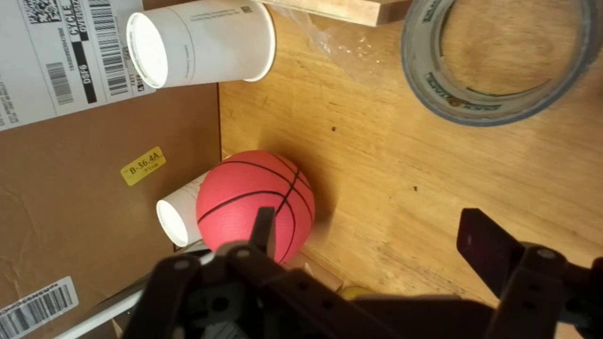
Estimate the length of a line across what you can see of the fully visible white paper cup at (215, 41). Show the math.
Physical span ≈ 13.0 cm
Edge pixels: (128, 48), (275, 37)
Span in pixels = √((275 − 128)² + (48 − 37)²) = 147 px
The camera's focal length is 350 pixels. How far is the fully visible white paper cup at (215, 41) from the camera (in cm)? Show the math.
Distance = focal length × physical span / span in pixels = 350 × 13.0 / 147 = 31.0 cm
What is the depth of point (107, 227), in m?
0.373
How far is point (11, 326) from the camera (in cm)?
33.8
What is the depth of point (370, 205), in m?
0.332
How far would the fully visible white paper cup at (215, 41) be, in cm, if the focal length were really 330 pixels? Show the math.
Distance = focal length × physical span / span in pixels = 330 × 13.0 / 147 = 29.2 cm
